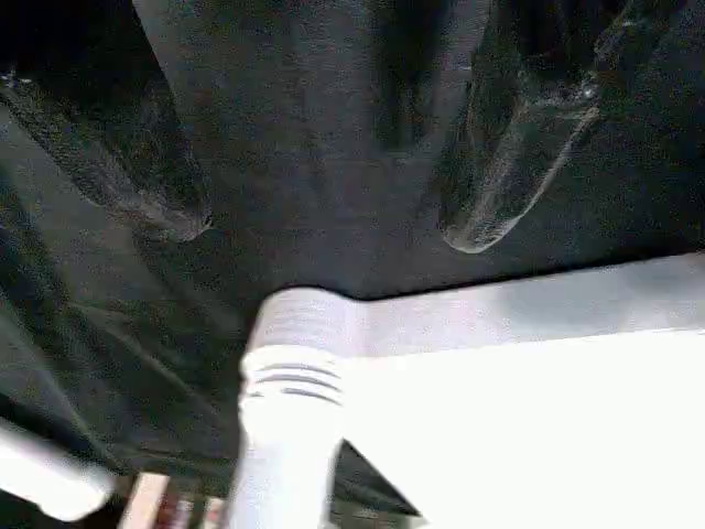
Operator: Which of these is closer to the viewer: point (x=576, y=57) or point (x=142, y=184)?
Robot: point (x=576, y=57)
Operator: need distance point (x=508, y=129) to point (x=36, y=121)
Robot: roughly 6.6cm
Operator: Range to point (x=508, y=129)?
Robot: roughly 6.1cm
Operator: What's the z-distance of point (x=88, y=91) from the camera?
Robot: roughly 6.5cm
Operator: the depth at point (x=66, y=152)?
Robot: roughly 6.5cm
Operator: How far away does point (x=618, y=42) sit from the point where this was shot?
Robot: roughly 4.9cm
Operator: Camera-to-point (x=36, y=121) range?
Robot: roughly 6.0cm
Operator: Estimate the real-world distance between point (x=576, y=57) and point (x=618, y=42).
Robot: roughly 0.5cm
